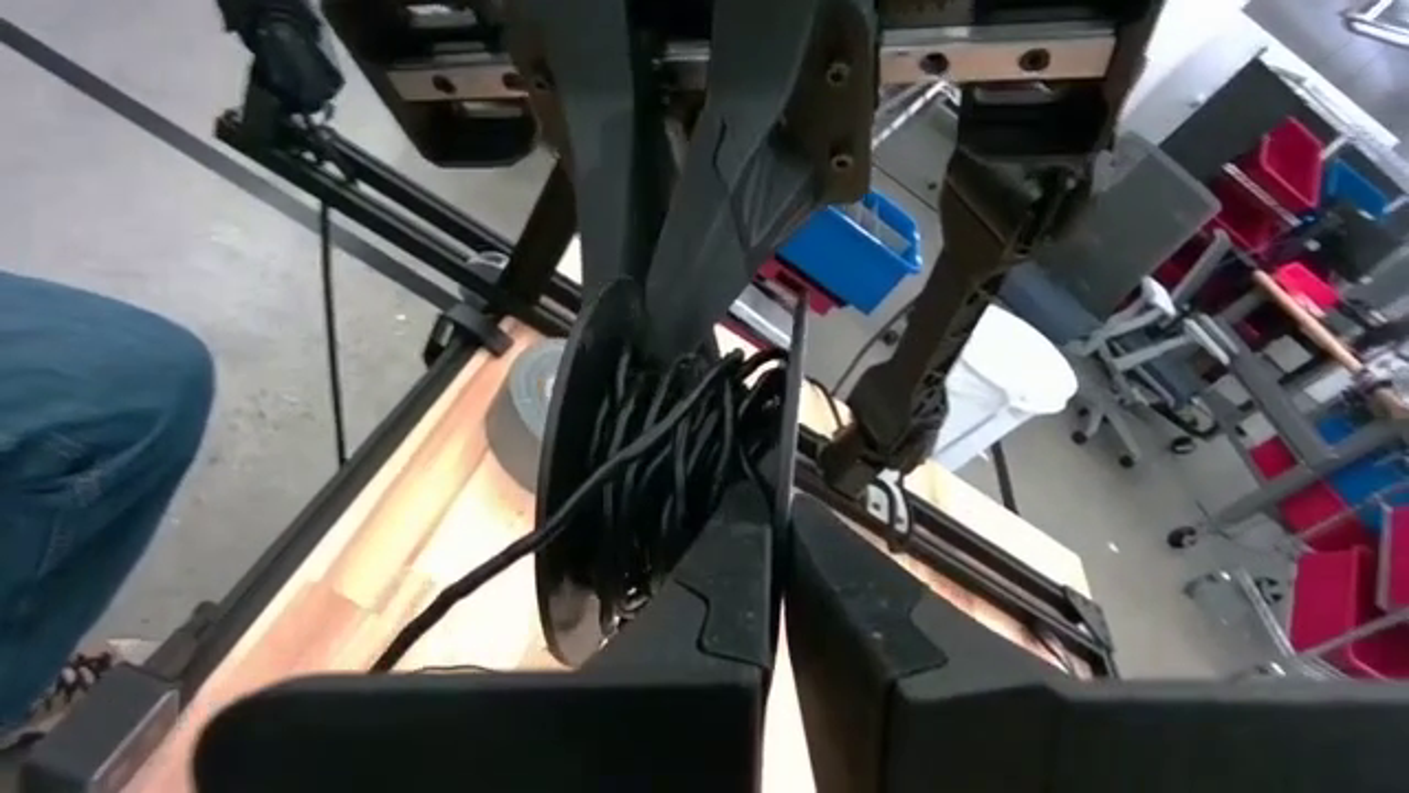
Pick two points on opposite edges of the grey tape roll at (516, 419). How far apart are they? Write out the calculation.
True size ≈ 9.9 cm
Edges: (507, 472), (532, 347)
Size in the image = √((532 - 507)² + (472 - 347)²) = 127 px
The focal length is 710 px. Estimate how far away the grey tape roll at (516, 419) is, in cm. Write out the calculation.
Distance = focal length × true size / size in the image = 710 × 9.9 / 127 = 55.3 cm
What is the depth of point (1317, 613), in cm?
257.8
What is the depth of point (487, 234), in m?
0.671
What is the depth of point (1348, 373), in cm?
297.3
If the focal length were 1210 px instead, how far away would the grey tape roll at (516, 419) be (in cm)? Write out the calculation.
Distance = focal length × true size / size in the image = 1210 × 9.9 / 127 = 94.3 cm
